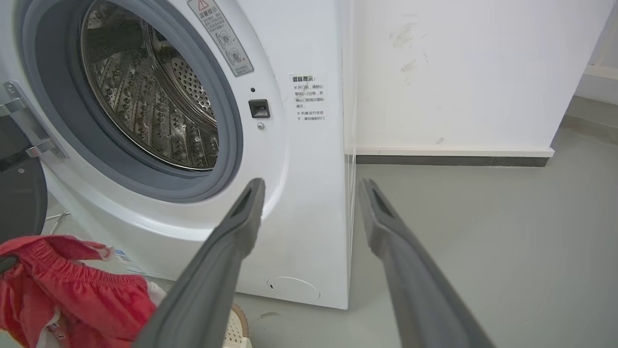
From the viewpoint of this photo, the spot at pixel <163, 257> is fifty-four centimetres away.
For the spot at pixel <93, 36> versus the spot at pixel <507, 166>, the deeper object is the spot at pixel <507, 166>.
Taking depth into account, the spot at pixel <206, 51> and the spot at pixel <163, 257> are forty-nine centimetres apart.
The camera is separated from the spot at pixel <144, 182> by forty-three centimetres.
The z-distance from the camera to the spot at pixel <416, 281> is six centimetres.
